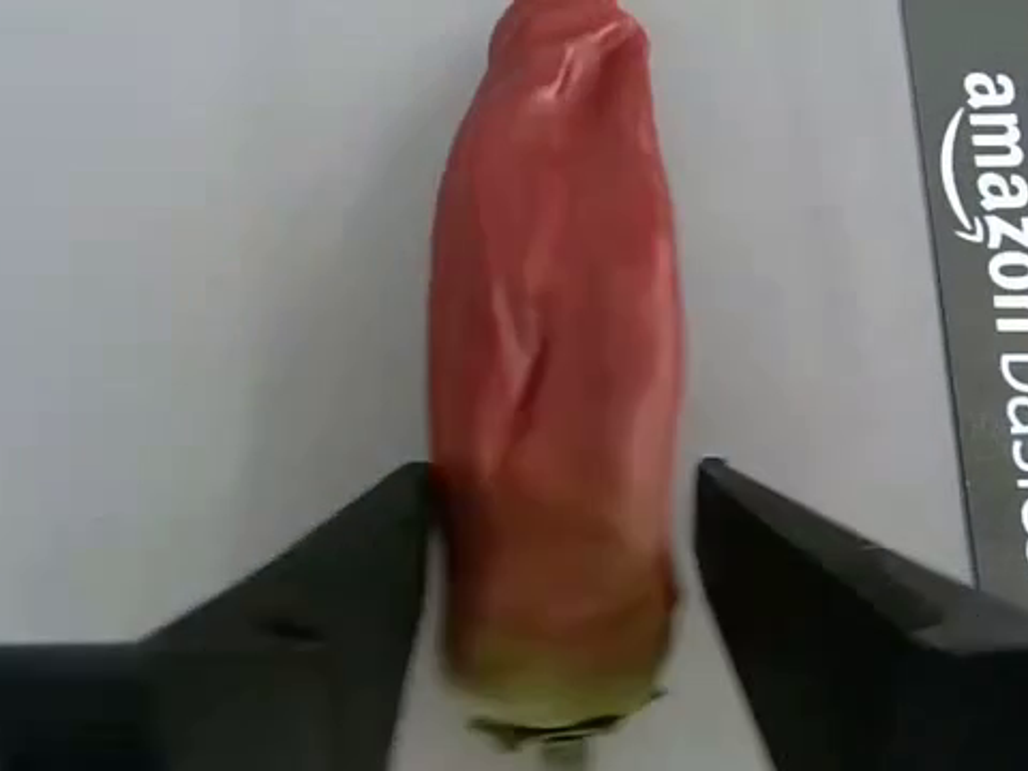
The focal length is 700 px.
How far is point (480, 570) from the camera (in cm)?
9.3
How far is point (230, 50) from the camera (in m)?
0.138
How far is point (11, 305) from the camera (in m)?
0.129
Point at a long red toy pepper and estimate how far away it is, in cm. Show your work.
Pixel: (553, 367)
Edges: (429, 364), (679, 364)
Apparent span = 679 − 429 = 250 px
Real span ≈ 3.5 cm
Distance from the camera = focal length × real span / apparent span = 700 × 3.5 / 250 = 9.8 cm
